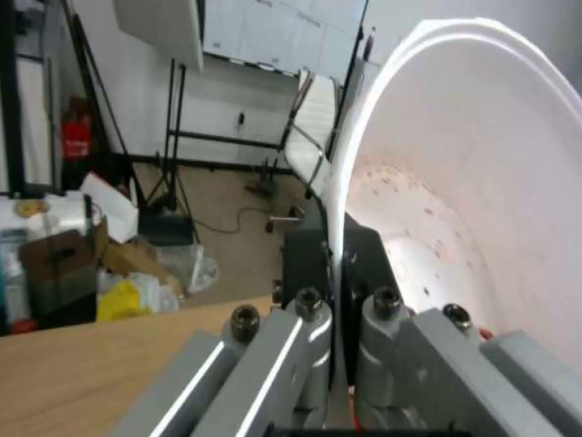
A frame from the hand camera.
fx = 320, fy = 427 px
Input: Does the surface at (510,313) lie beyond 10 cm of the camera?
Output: Yes.
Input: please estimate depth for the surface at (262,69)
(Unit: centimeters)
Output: 277.4
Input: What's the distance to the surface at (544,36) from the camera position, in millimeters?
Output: 3820
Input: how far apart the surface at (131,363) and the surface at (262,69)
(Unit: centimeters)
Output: 250.9
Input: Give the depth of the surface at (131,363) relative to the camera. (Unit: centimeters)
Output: 55.3
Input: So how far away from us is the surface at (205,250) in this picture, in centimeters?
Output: 230.4
